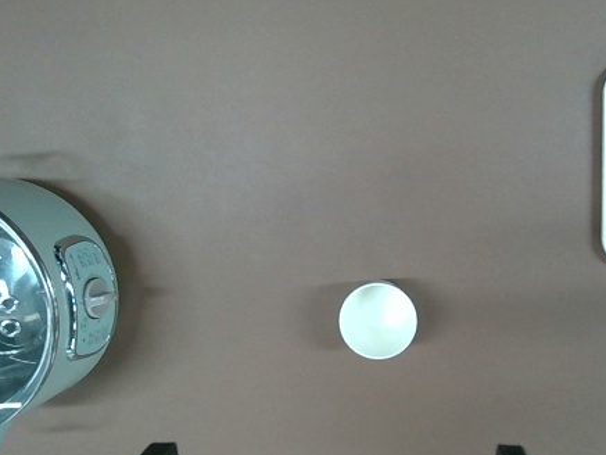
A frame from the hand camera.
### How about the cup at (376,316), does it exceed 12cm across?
No

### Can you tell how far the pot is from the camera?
54.3cm

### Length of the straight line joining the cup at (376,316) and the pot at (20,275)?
36.6cm

